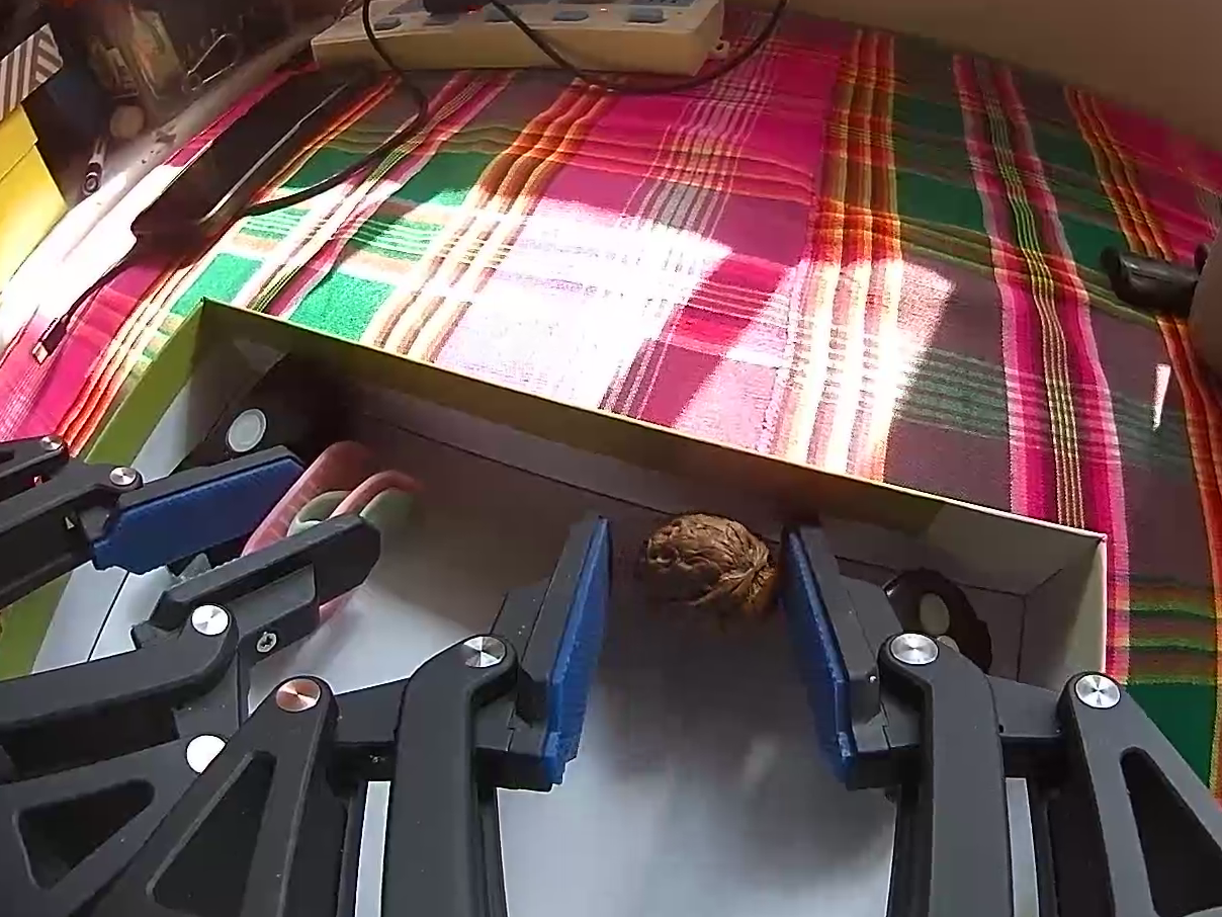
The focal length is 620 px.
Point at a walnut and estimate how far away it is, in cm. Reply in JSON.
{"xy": [707, 563], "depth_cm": 10.7}
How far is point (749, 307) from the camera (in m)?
0.19
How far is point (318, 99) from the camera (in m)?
0.27
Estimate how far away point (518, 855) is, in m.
0.10
